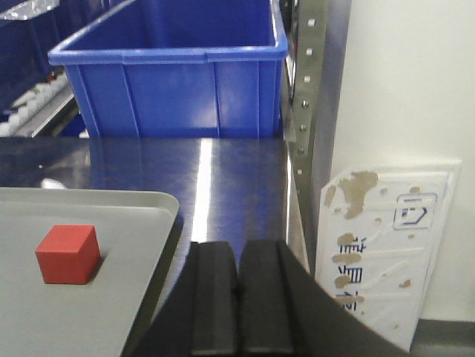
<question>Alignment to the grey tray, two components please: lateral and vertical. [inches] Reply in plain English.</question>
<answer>Just 5.8 inches left and 5.7 inches down.</answer>
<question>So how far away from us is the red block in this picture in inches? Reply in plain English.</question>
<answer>About 12.0 inches from the camera.</answer>
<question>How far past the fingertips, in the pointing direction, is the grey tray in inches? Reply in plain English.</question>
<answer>It's 5.1 inches.</answer>
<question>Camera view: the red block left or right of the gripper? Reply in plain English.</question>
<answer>Left for the red block.</answer>
